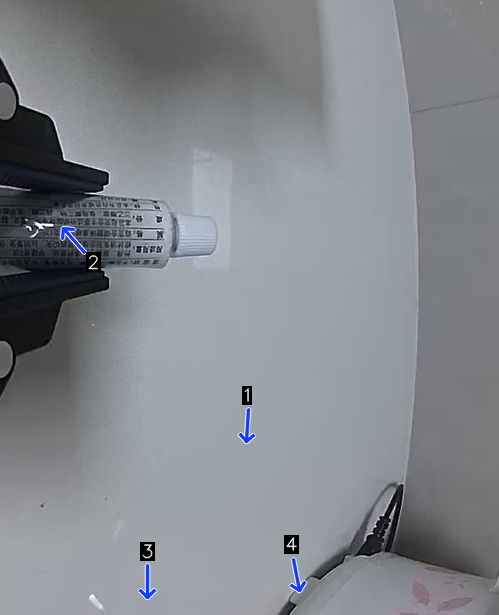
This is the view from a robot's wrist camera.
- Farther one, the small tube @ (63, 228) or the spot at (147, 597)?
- the spot at (147, 597)
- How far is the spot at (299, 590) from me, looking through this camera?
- approx. 0.382 m
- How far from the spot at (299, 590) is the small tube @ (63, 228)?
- approx. 0.408 m
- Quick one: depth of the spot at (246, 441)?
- approx. 0.317 m
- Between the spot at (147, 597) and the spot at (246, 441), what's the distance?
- approx. 0.128 m
